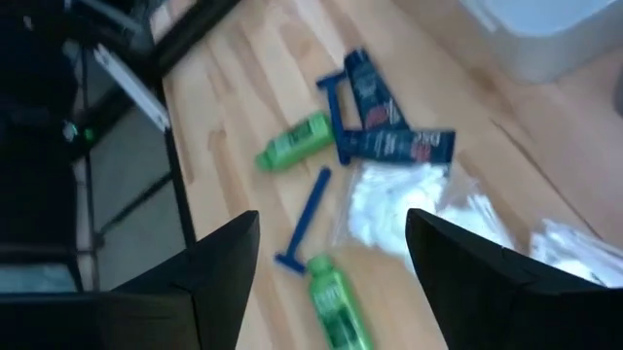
what depth is the spot at pixel (575, 259) at
I need it in centimetres. -> 21.2
what depth is the spot at pixel (485, 222) at
I need it in centimetres. -> 24.6
what depth is the spot at pixel (560, 157) at
I need it in centimetres. -> 24.6
what depth is the spot at pixel (540, 326) at
I need it in centimetres. -> 5.8
what depth is the spot at pixel (362, 223) at
I need it in centimetres. -> 29.0
what depth is the spot at pixel (31, 152) at
I need it in centimetres. -> 58.9
how far away is the spot at pixel (21, 136) from the camera in this shot
I need it in centimetres. -> 55.6
